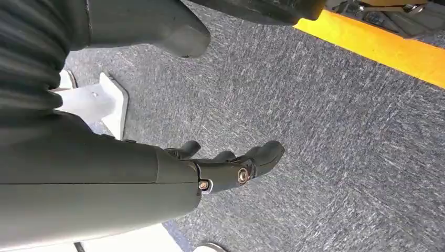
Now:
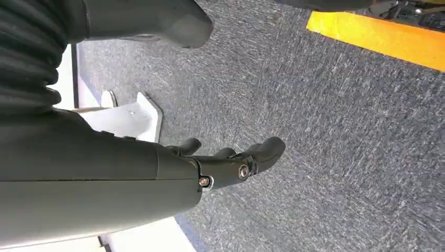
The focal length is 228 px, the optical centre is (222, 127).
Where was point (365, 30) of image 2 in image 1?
[320, 21]
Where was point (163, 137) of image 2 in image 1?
[130, 119]
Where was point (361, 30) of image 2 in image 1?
[317, 21]
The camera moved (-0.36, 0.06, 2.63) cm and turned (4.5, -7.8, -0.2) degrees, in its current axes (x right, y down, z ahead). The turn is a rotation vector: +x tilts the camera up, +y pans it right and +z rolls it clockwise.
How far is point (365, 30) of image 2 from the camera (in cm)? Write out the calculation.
Same point in image 1: (320, 21)
Lens distortion: small
Corrected for the turn = (320, 21) rotated by (-4.5, 7.8, 0.2) degrees = (356, 36)
Parallax in x = 356 - 365 = -9 px, too small to triangulate
Estimated depth ≈ 44.4 cm
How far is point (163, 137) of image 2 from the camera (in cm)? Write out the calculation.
Same point in image 1: (130, 119)
Lens distortion: small
Corrected for the turn = (130, 119) rotated by (-4.5, 7.8, 0.2) degrees = (164, 137)
Parallax in x = 164 - 163 = 1 px, too small to triangulate
Estimated depth ≈ 110.6 cm
